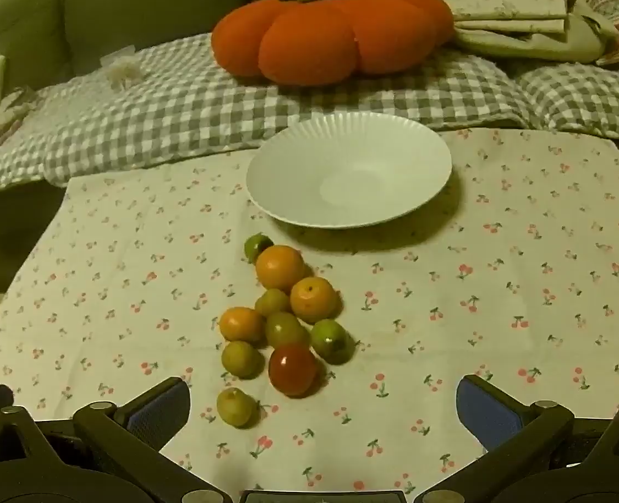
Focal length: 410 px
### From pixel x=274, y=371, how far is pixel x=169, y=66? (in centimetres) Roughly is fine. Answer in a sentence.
In the real scene, pixel x=274, y=371 and pixel x=169, y=66 are separated by 68cm, point to point.

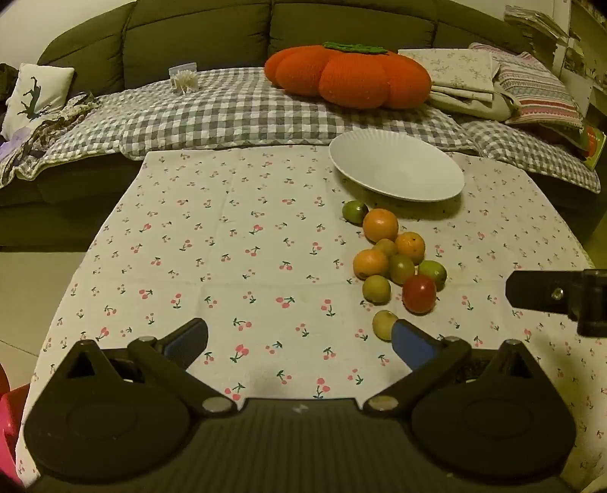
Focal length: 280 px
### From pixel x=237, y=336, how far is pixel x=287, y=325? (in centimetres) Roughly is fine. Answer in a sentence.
In the real scene, pixel x=237, y=336 and pixel x=287, y=325 are separated by 5cm, point to point.

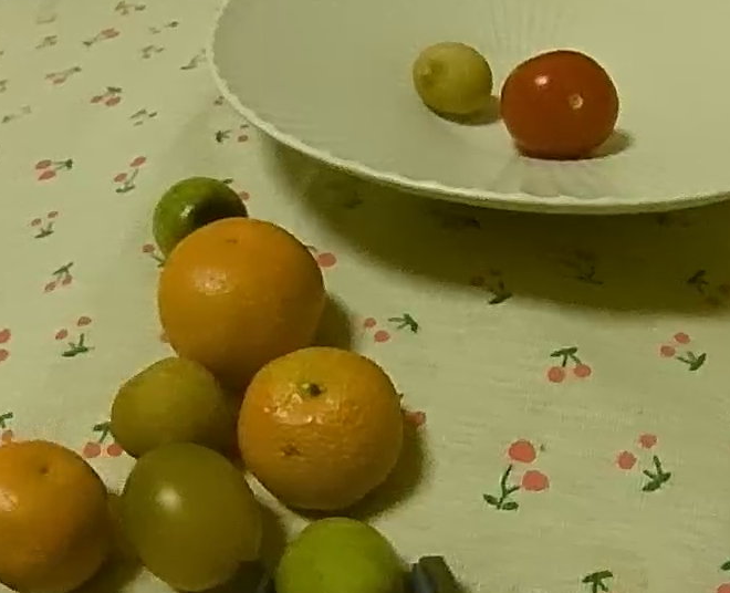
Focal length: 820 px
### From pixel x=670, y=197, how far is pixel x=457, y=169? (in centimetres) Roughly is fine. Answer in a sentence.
In the real scene, pixel x=670, y=197 and pixel x=457, y=169 are separated by 7cm, point to point.

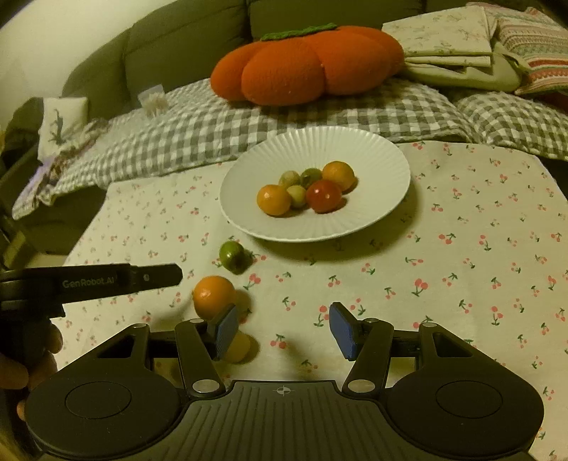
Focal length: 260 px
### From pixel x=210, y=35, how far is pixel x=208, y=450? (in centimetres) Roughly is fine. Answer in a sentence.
In the real scene, pixel x=210, y=35 and pixel x=208, y=450 are separated by 101cm, point to point.

